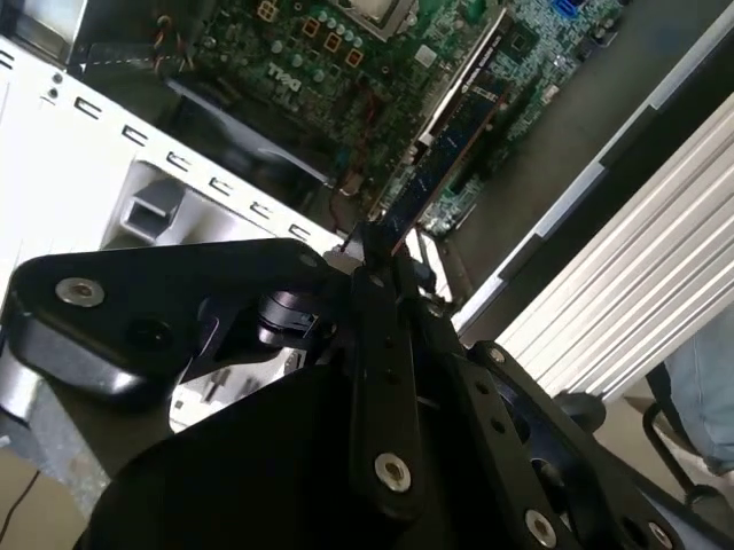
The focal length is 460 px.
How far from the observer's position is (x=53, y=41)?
0.20 m

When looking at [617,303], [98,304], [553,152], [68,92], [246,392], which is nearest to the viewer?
[98,304]

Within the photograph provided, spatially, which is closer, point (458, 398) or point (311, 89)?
point (458, 398)

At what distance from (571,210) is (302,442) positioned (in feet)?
0.67

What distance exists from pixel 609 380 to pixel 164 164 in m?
0.49

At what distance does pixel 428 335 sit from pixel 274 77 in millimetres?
297

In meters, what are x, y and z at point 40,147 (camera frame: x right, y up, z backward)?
(-0.275, 0.108, -0.380)

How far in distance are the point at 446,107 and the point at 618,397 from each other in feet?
1.34

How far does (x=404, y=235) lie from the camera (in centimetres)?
15.1

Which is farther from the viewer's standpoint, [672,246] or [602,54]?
[672,246]

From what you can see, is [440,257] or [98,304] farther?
[440,257]

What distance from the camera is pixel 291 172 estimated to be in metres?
0.24

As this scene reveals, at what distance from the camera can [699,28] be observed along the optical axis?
23.9cm

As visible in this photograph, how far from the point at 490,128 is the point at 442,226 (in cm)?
9.0

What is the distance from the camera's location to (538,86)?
1.131ft

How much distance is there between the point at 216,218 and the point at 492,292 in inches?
10.26

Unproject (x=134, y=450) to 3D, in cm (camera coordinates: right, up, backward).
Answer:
(-3.2, -2.5, -6.3)

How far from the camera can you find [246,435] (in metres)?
0.07

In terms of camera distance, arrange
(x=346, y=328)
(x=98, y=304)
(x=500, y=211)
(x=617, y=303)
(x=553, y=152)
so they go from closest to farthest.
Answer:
(x=98, y=304), (x=346, y=328), (x=553, y=152), (x=500, y=211), (x=617, y=303)

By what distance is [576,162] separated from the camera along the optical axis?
0.28 meters

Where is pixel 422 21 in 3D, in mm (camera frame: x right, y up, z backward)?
(41, 183, -326)

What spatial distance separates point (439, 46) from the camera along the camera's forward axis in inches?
13.12

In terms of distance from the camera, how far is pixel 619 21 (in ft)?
1.04
